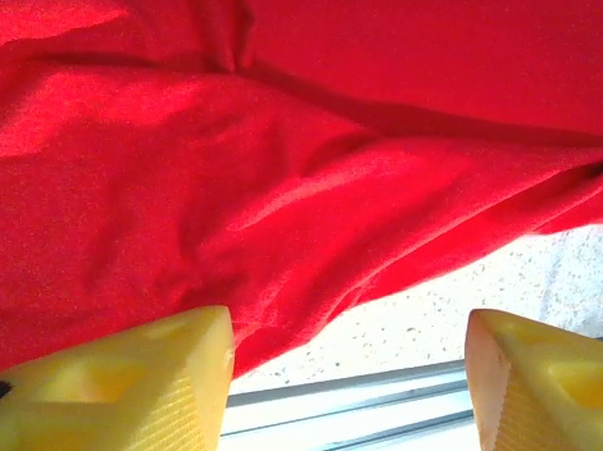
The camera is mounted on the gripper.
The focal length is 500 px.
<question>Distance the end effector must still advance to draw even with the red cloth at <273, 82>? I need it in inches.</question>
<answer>5.9in.</answer>
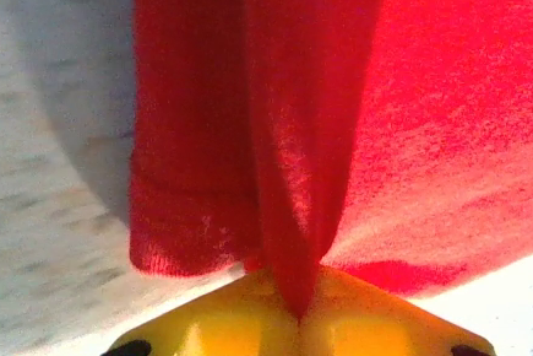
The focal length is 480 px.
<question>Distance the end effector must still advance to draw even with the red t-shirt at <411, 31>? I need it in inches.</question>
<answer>0.7in.</answer>
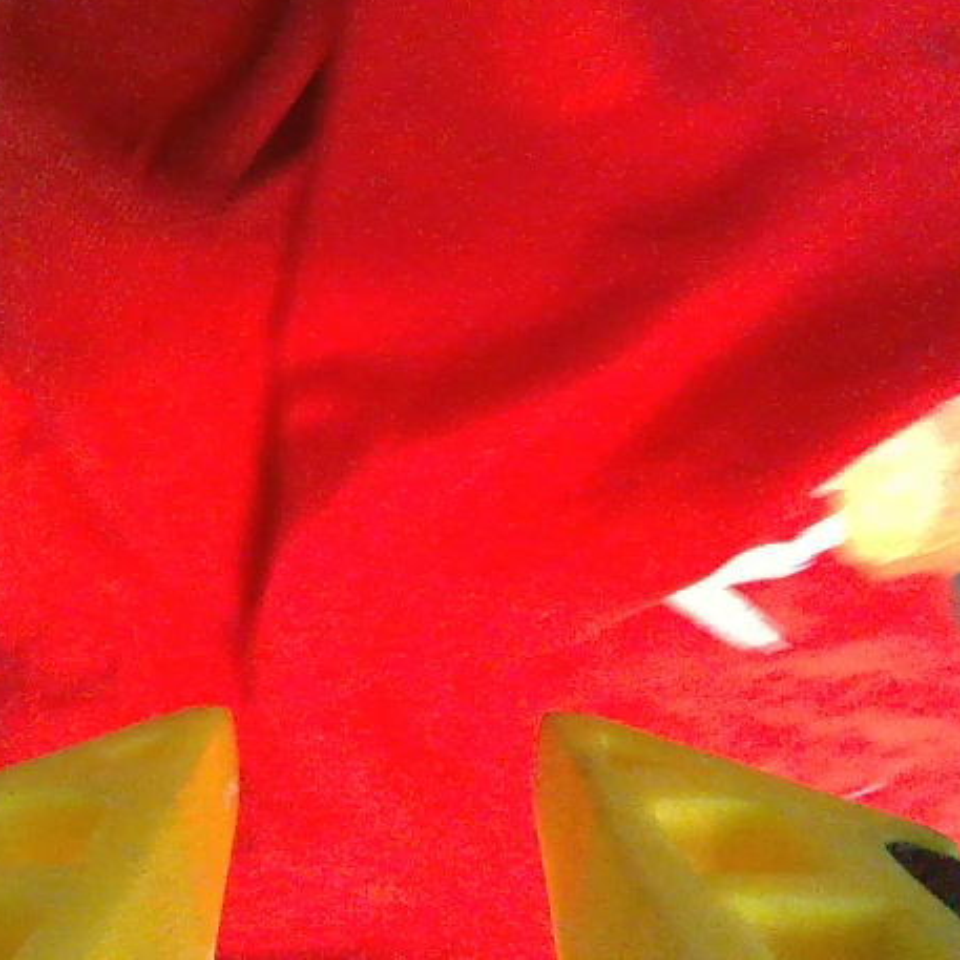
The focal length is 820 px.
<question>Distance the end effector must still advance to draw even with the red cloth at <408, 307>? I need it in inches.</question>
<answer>3.2in.</answer>
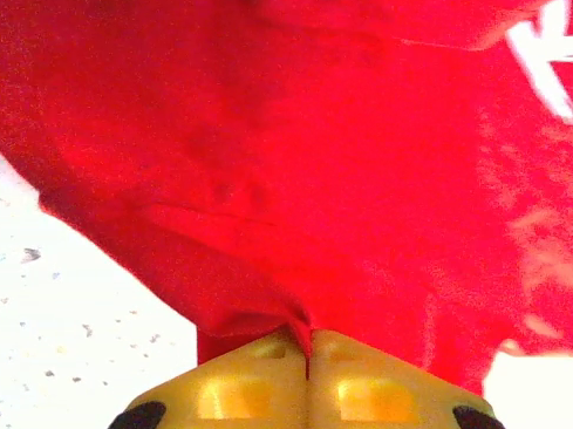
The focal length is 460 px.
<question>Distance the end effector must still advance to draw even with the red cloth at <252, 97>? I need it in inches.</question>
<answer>2.4in.</answer>
